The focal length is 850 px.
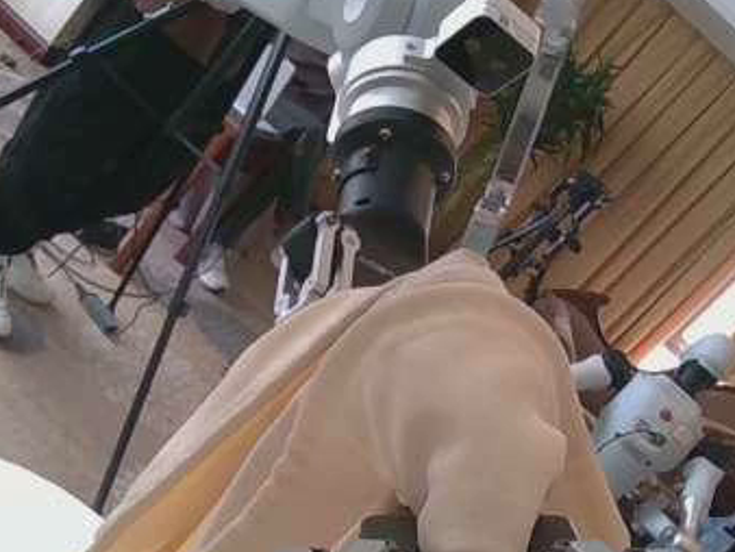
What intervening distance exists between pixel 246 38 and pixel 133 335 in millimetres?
1066

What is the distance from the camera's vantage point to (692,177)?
484.6 centimetres

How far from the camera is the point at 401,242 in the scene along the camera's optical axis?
42.1 centimetres

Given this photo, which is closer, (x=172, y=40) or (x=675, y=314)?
(x=172, y=40)

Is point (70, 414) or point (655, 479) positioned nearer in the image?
point (70, 414)

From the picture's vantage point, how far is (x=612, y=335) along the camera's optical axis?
4957 millimetres

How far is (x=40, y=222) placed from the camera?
194.2 centimetres

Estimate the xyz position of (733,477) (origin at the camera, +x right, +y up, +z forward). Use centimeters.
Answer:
(139.8, -76.7, 311.3)

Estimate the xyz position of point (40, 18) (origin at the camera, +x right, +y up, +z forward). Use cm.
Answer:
(-146.0, 114.9, 399.3)

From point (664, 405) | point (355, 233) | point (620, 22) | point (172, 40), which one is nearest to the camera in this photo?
point (355, 233)

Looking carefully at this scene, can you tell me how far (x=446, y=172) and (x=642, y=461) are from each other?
7.545 feet

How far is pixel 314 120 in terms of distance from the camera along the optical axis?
3.159 meters

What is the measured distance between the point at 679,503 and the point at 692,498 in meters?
0.047

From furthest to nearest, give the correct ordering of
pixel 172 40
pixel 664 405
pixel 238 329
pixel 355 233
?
1. pixel 238 329
2. pixel 664 405
3. pixel 172 40
4. pixel 355 233

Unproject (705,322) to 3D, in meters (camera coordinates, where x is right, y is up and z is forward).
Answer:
(1.991, -0.275, 4.883)

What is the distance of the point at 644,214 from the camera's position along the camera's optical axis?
4905 millimetres

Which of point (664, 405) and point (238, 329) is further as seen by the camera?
point (238, 329)

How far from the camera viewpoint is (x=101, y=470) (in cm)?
185.2

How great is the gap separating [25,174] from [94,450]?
2.013 feet

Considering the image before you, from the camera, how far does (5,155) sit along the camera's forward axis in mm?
1903

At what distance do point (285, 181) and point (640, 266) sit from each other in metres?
2.649

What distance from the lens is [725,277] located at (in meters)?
4.851

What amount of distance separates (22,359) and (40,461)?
340 millimetres
